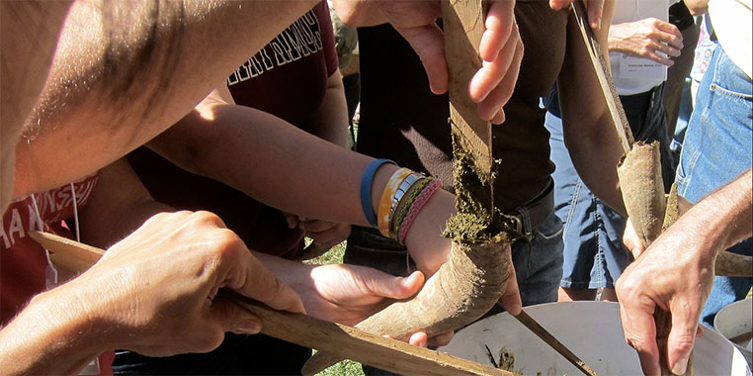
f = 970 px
[request] how far away is the yellow bracelet at 388,200 from the camera in this shot
Answer in centimetres.
[reply] About 90.1 cm.
[request] What would the yellow bracelet at 388,200 measure tip to tip? Answer in centimetres.
[reply] About 6.3 cm.
[request] Need the blue bracelet at 369,189's length. Answer in centimetres.
[reply] About 6.0 cm.
[request] From end to end, how long is the red bracelet at 417,209? Answer in centimetres.
[reply] About 6.8 cm.
